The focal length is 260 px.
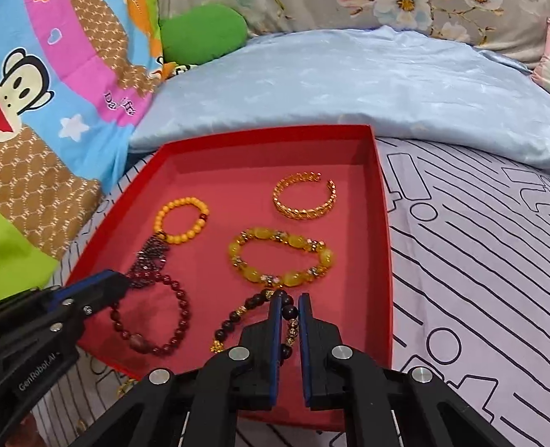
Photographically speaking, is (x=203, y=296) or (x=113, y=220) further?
(x=113, y=220)

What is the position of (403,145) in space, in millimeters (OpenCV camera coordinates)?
(148, -93, 265)

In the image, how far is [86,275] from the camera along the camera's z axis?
0.18 metres

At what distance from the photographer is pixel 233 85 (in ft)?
1.44

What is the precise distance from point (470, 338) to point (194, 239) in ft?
0.78

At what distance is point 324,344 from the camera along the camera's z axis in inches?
3.23

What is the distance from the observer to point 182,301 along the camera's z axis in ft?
0.59

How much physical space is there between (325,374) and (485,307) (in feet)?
0.47

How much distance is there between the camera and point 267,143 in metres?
0.26

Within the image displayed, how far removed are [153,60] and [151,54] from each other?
0.087 feet

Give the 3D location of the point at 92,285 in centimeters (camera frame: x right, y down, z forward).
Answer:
(-11.2, 3.5, 12.4)

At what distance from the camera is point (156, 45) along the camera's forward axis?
2.098 feet

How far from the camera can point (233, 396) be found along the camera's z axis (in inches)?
2.42

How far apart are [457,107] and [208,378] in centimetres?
40.3

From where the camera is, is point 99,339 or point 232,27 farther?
point 232,27

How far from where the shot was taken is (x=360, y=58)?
0.47 metres

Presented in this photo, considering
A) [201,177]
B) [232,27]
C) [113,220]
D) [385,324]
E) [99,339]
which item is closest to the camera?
[385,324]

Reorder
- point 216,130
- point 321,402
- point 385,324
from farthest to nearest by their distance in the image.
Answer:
point 216,130 → point 385,324 → point 321,402

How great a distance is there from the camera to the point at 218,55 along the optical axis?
76.8 cm

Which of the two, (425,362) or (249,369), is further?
(425,362)

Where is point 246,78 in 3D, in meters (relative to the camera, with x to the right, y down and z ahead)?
(-0.061, -0.294, 0.461)

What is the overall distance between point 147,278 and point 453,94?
481 mm

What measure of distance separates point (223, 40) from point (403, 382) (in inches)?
40.39
